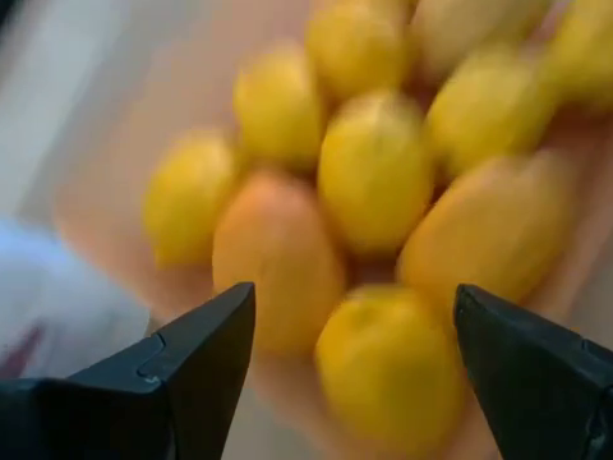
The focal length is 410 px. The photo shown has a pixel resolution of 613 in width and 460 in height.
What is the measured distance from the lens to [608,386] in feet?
0.188

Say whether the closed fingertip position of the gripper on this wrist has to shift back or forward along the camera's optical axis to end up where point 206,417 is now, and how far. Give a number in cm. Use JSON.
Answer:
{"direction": "back", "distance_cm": 3.3}

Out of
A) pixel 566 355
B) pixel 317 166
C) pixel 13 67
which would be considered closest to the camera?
pixel 566 355

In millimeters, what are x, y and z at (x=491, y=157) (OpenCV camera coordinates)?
(73, -28, 161)

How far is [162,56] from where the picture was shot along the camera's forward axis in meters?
0.276

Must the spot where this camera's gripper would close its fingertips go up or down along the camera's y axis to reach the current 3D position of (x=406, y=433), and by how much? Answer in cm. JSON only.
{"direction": "down", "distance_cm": 4.7}

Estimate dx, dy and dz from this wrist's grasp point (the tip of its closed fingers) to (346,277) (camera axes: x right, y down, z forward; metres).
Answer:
(0.003, -0.001, 0.059)

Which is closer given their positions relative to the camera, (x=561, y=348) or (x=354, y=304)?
(x=561, y=348)

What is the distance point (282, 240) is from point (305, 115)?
0.208 ft

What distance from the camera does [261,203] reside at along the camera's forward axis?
162 mm

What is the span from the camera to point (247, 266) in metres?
0.155

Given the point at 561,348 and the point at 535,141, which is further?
the point at 535,141

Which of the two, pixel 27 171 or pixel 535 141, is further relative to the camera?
pixel 27 171

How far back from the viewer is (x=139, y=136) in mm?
259

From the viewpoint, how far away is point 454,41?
0.608ft

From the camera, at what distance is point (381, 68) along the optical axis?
7.40 inches

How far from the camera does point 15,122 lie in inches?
11.36

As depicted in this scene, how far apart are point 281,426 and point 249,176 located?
11.2 centimetres

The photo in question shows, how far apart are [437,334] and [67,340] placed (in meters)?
0.195

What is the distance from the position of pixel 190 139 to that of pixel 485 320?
0.148 m

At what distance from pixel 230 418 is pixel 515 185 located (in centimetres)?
11.9

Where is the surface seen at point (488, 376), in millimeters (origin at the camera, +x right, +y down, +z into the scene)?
(39, 32, 87)

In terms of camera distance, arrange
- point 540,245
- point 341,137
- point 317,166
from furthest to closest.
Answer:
1. point 317,166
2. point 341,137
3. point 540,245

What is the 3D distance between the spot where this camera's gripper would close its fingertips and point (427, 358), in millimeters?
41

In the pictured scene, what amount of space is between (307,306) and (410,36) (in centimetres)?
13.7

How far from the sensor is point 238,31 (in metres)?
0.265

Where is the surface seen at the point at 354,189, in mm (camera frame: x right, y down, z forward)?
(19, -16, 162)
